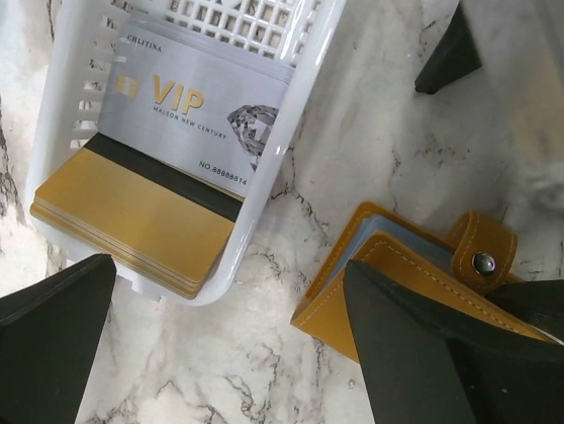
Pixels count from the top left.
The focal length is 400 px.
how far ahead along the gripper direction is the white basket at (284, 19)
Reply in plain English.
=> The approach-axis offset between the TCP and the white basket at (284, 19) is 10.1 centimeters.
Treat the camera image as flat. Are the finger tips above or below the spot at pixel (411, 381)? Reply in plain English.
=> The finger tips appear above the spot at pixel (411, 381) in the camera image.
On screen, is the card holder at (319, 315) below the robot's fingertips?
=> Yes.
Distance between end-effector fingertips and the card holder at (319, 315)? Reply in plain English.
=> The straight-line distance between the gripper tips and the card holder at (319, 315) is 5.1 centimeters.
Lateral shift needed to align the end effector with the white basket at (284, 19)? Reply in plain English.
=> The left-right offset of the white basket at (284, 19) with respect to the end effector is 2.5 centimeters right.
